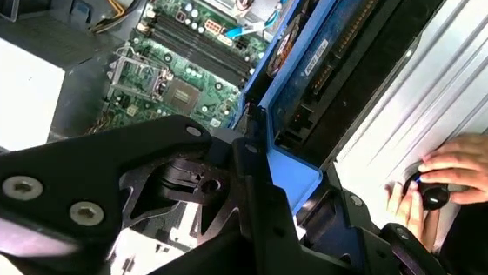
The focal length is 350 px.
Q1. Test: the square chip at <182, 96> width greater than 24 mm?
A1. Yes.

Q2. i need the depth for the square chip at <182, 96>
Use mm. Digits only.
A2. 473

